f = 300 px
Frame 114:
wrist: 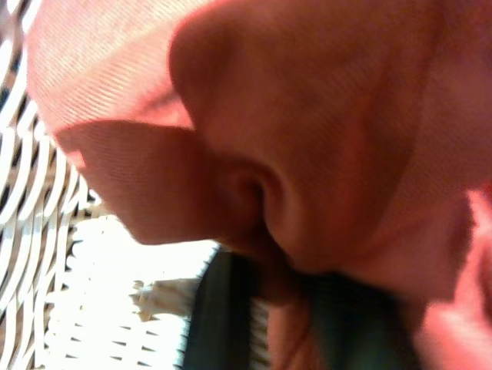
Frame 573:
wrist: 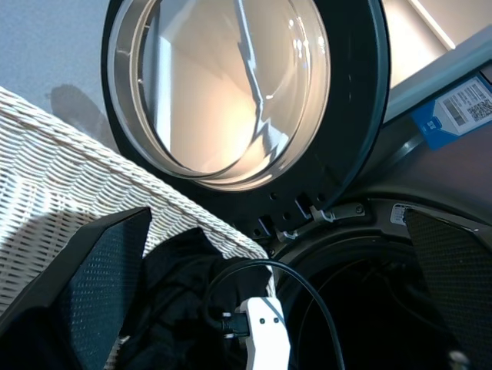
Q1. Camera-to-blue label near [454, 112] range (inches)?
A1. About 12.7 inches from the camera.

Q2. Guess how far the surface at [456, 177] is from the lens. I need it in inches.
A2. Close to 12.4 inches.

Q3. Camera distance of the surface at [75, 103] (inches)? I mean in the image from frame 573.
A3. Approximately 28.3 inches.

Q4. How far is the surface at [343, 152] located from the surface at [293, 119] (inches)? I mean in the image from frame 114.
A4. Approximately 0.5 inches.

